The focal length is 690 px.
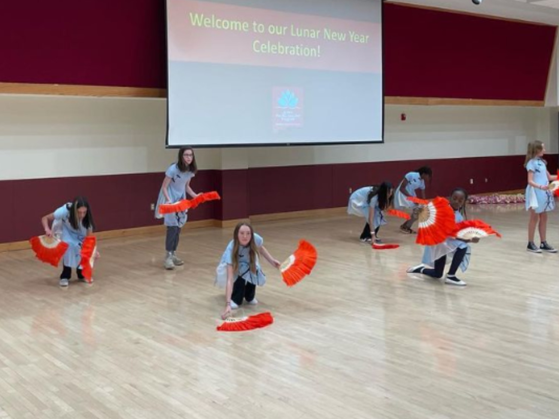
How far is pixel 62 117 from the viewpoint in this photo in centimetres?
978

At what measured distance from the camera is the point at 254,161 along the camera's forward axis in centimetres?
1220

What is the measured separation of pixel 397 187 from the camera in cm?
1064

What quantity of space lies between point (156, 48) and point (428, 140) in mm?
7267

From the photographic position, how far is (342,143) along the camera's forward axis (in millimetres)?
11970

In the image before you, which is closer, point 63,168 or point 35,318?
point 35,318

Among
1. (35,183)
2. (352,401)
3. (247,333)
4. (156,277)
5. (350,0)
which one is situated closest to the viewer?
(352,401)

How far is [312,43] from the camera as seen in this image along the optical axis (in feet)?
37.3

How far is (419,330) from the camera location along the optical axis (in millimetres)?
5448

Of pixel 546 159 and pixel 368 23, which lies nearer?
pixel 368 23

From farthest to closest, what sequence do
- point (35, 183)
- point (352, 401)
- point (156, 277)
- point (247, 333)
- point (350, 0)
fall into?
1. point (350, 0)
2. point (35, 183)
3. point (156, 277)
4. point (247, 333)
5. point (352, 401)

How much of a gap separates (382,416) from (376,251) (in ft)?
17.8

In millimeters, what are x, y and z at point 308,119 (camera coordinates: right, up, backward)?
(480, 1496, -11400)

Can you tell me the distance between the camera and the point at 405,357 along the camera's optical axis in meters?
4.80

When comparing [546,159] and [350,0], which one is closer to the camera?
[350,0]

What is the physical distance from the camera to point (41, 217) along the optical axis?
9.74 m

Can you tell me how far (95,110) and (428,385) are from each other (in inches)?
289

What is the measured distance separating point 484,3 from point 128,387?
11473 mm

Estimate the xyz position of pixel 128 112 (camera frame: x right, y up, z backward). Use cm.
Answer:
(-232, 150, -1049)

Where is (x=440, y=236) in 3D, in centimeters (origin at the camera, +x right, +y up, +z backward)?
(155, -26, -675)

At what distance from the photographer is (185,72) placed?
31.9 ft

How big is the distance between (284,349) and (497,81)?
11699mm

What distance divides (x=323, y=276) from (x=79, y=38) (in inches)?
180
